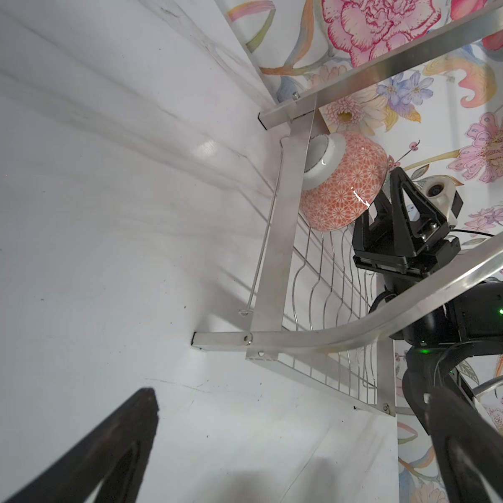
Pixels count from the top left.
<question>how much do we translate the arm in the plane perpendicular to the gripper's axis to target the coral patterned bowl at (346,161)
Report lengths in cm.</question>
<answer>5.2 cm right / 3.1 cm up</answer>
<question>Are the gripper fingertips closer than 6 cm to the dish rack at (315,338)?</question>
<answer>no</answer>
<question>Along the direction of approach, how far does the coral patterned bowl lie ahead of the tips (cm)?</question>
<answer>about 22.4 cm</answer>
